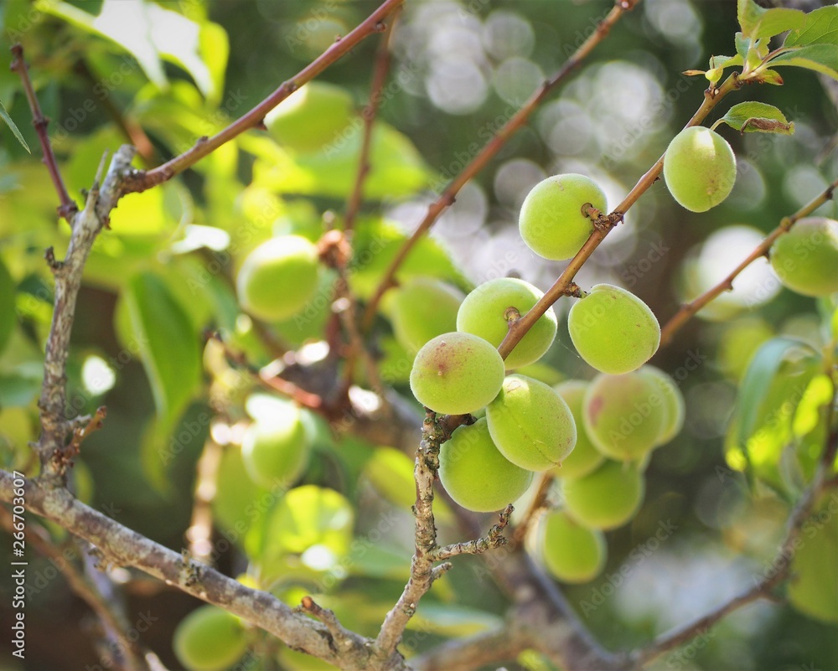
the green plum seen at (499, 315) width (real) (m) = 0.032
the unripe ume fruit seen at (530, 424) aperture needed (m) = 0.025
